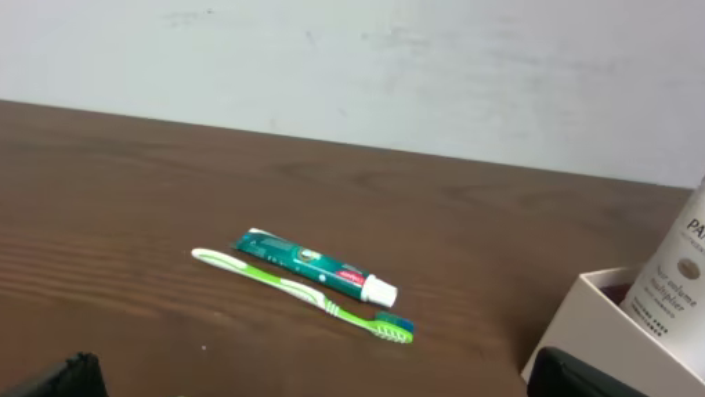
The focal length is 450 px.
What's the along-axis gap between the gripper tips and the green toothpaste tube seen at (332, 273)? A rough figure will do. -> That'd be 23 centimetres.
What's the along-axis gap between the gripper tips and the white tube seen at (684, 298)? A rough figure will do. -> That'd be 11 centimetres.
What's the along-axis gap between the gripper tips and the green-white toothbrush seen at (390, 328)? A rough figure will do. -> That'd be 18 centimetres.
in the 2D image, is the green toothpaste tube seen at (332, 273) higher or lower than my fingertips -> In the 2D image, the green toothpaste tube seen at (332, 273) appears higher than the fingertips.
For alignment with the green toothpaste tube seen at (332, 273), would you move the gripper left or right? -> For the green toothpaste tube seen at (332, 273), it's right.
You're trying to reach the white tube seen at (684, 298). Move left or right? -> I'd say right.
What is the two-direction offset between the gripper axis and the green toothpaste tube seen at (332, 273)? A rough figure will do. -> To center the green toothpaste tube seen at (332, 273) on the tool axis, the gripper moves 2 centimetres to the right and 12 centimetres down.
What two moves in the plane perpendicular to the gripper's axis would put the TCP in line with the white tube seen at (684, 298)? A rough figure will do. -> The sideways and vertical offset from the gripper's axis to the white tube seen at (684, 298) is 19 centimetres to the right and 6 centimetres down.
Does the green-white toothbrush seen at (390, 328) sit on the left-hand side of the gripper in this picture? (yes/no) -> no
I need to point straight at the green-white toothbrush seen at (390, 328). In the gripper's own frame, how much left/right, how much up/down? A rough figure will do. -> The in-plane displacement from the gripper axis to the green-white toothbrush seen at (390, 328) amounts to 6 centimetres to the right and 14 centimetres down.
